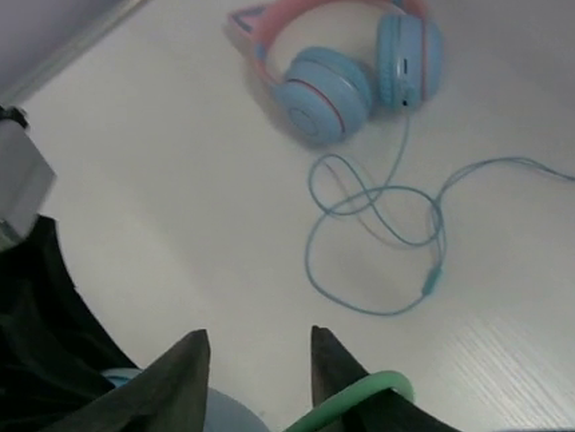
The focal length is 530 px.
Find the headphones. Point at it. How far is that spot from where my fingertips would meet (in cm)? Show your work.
Where the fingertips would meet: at (259, 338), depth ≈ 14.9 cm
Headphones: at (326, 95), depth ≈ 44.3 cm
Ahead = object depth - fingertip depth = 44.3 - 14.9 = 29.4 cm
Right of the fingertips ≈ 4.6 cm
Down from the fingertips ≈ -16.5 cm
Straight-line distance = sqrt(ahead^2 + right^2 + down^2) = sqrt(29.4^2 + 4.6^2 + (-16.5)^2) = 34.0 cm
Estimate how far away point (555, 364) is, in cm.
43.2
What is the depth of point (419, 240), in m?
0.474
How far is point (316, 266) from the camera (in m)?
0.483
